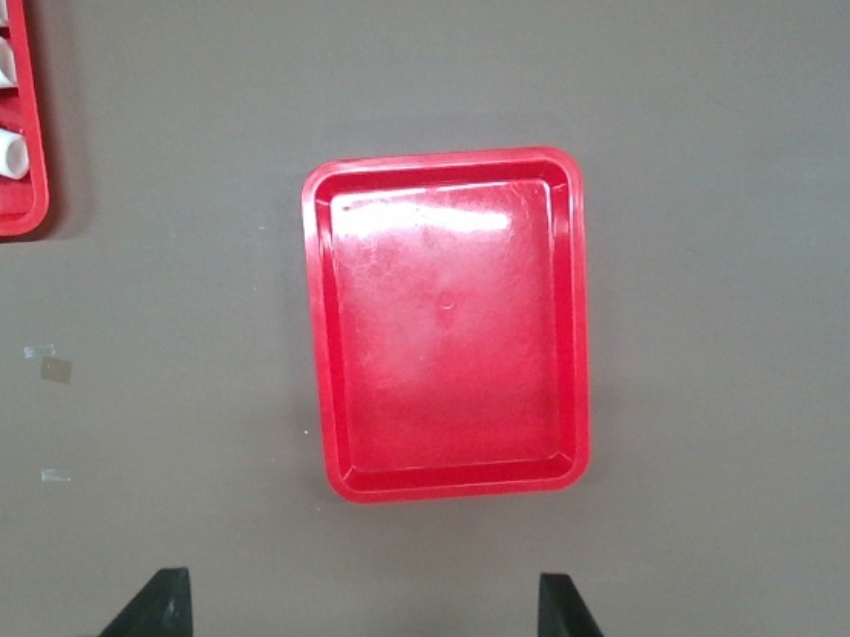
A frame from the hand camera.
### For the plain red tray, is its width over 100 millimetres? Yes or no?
yes

